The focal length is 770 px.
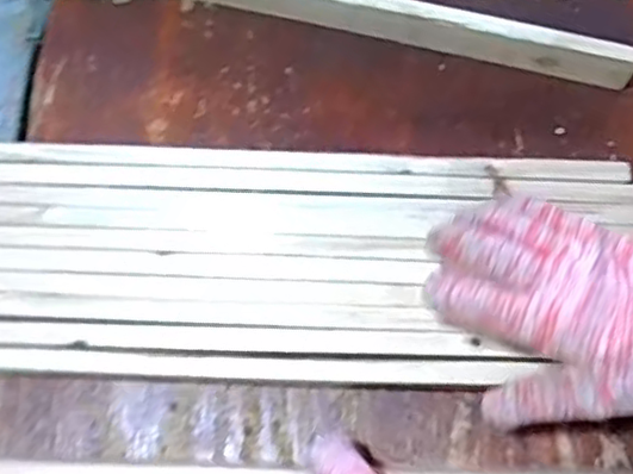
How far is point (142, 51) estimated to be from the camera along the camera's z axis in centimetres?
62.3

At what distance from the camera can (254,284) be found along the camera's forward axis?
1.667ft

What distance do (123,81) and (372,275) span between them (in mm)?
265

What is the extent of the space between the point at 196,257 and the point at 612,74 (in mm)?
333

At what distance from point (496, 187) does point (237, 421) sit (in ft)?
0.763

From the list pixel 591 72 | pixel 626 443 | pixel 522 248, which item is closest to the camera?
pixel 522 248

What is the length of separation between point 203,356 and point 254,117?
0.194 m

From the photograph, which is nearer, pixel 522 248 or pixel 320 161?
pixel 522 248

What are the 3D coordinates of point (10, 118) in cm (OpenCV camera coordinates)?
(-24.4, -9.5, 62.1)

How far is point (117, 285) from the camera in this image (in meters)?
0.519

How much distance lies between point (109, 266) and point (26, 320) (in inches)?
2.40

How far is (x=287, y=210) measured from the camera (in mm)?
524

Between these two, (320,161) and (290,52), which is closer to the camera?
(320,161)

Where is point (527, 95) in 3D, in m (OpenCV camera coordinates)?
(0.164, -0.110, 0.588)

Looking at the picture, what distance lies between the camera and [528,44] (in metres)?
0.562

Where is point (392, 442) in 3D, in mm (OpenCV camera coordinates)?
(50, 133, 513)

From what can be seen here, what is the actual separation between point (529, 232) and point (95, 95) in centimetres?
35.7

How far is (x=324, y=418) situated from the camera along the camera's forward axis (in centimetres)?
52.0

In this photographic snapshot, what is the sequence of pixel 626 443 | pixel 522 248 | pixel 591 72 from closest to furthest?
pixel 522 248
pixel 626 443
pixel 591 72

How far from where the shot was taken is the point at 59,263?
528mm

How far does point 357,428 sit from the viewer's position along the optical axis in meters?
0.516

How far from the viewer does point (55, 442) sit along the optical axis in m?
0.529

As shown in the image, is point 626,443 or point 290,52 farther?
point 290,52
